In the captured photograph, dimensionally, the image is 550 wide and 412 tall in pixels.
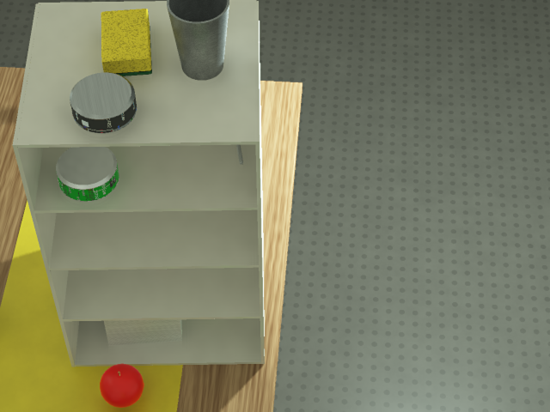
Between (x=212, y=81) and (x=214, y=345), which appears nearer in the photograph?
(x=212, y=81)

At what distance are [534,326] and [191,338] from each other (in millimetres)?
1168

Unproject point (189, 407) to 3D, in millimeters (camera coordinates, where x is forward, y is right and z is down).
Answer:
(1916, -139, 327)

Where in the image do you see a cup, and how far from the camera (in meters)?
[201, 36], 1.529 meters

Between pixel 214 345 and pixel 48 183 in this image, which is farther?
pixel 214 345

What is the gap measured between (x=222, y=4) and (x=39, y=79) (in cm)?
27.2

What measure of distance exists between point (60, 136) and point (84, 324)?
0.554 metres

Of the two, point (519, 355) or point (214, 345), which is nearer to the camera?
point (214, 345)

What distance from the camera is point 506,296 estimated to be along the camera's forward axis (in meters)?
2.922

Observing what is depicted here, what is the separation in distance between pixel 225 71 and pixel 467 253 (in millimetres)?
1528

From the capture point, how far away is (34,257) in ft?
6.905

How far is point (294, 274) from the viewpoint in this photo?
9.734ft

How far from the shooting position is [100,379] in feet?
6.213

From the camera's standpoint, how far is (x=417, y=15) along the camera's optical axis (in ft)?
11.697

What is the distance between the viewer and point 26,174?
158.8 cm

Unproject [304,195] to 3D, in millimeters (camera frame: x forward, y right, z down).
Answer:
(3127, 78, -28)

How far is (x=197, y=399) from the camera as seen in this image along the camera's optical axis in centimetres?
192.5

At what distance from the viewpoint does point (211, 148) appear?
170.9 centimetres
